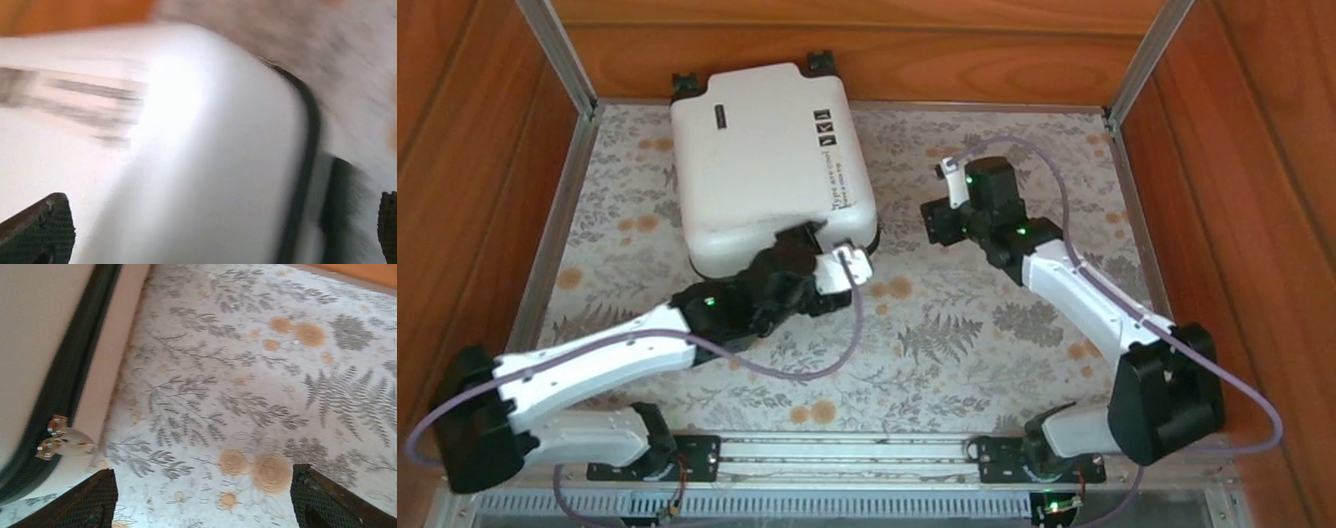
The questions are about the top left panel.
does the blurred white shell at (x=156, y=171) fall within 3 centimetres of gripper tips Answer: no
